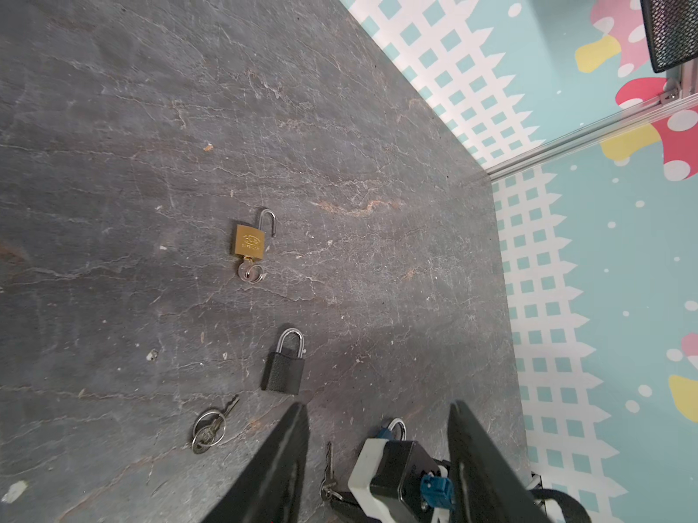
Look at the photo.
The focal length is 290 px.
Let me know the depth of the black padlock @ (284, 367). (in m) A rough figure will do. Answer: 0.26 meters
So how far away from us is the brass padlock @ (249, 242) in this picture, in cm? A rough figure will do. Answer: 26 centimeters
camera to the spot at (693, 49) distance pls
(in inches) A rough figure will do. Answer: 13 inches
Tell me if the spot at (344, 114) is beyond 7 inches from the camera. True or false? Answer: true
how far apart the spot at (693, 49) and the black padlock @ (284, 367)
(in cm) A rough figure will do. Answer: 63 centimeters
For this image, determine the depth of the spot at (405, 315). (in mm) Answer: 403 millimeters
